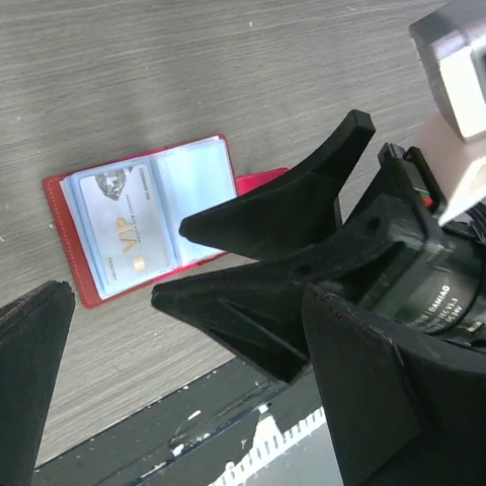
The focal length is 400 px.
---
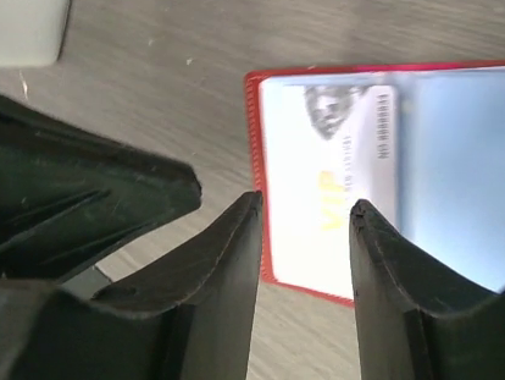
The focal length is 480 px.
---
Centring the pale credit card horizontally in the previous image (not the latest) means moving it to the right.
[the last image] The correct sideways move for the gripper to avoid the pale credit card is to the left.
